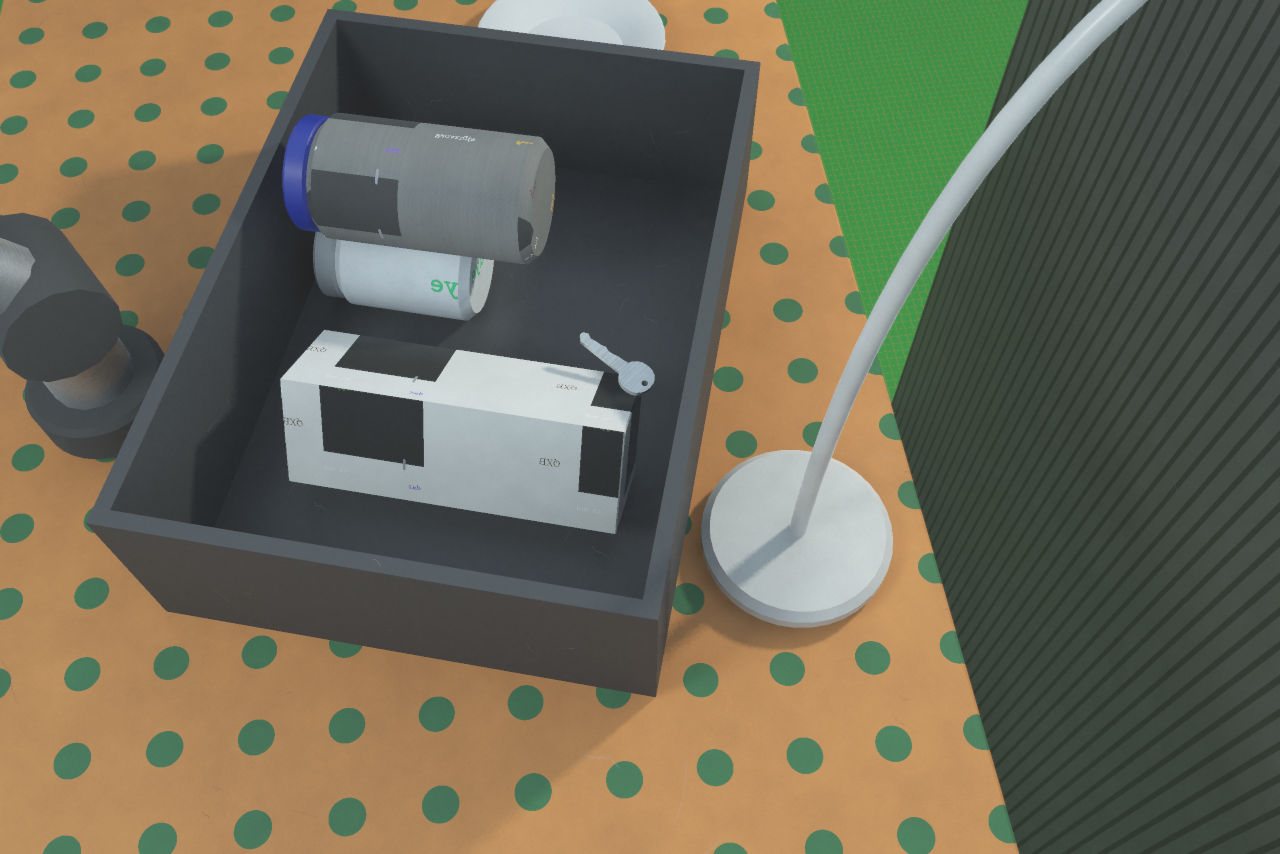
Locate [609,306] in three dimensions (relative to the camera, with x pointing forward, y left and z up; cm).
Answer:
(82.3, 2.1, 8.4)

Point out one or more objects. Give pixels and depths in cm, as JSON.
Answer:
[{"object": "jar", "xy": [420, 186], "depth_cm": 69.0}, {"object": "key", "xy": [626, 371], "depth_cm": 70.0}]

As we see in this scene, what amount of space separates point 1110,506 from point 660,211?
57.7 cm

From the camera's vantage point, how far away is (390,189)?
0.693m

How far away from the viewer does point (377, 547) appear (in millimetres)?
728

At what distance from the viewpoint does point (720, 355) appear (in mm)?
805

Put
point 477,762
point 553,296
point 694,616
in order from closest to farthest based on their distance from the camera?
point 477,762, point 694,616, point 553,296

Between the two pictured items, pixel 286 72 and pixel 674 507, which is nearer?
pixel 674 507

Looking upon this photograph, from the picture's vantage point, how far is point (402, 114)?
2.858 ft

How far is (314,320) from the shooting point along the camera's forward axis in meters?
0.817

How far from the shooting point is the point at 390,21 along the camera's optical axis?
2.632 ft

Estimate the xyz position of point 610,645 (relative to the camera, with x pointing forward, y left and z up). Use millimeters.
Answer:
(621, 16, -116)

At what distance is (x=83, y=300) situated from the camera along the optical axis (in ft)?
2.172

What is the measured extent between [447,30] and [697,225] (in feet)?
0.723

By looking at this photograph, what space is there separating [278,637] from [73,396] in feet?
0.657

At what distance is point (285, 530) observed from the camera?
73.4 centimetres

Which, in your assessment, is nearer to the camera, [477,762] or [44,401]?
[477,762]

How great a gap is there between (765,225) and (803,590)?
0.297 m
